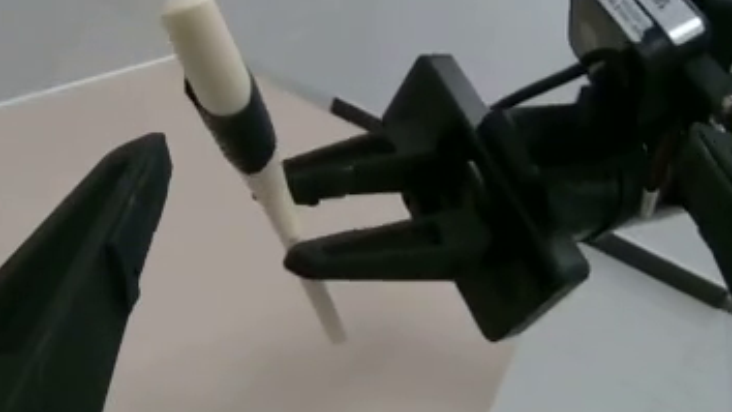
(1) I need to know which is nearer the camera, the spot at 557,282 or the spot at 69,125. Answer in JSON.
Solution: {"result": "spot at 557,282"}
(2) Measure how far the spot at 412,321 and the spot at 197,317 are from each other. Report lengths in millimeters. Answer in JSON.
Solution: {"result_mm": 217}
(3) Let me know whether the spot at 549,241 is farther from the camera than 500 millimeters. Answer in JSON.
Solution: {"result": false}
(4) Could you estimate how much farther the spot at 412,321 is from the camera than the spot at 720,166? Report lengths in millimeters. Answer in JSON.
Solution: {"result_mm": 572}
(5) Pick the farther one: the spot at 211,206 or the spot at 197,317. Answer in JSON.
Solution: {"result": "spot at 211,206"}
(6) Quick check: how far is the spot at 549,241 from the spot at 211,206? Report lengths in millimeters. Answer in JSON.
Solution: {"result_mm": 539}
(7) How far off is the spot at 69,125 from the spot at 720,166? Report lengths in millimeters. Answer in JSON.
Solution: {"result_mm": 795}
